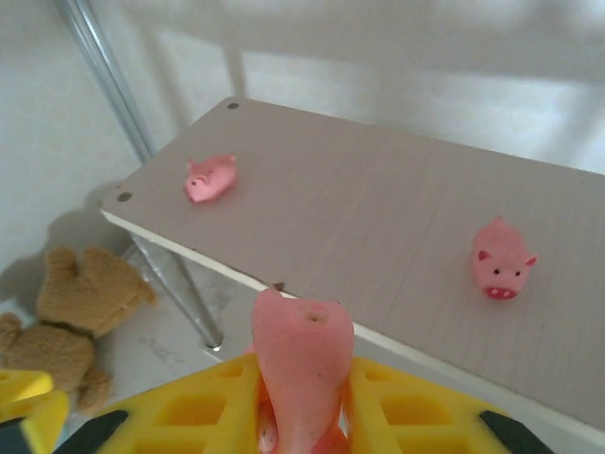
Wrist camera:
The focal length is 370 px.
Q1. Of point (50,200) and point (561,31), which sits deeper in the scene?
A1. point (50,200)

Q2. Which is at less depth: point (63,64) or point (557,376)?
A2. point (557,376)

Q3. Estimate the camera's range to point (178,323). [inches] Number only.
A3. 24.9

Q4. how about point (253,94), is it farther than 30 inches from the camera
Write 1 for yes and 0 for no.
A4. 0

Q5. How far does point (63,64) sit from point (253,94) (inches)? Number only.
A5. 12.9

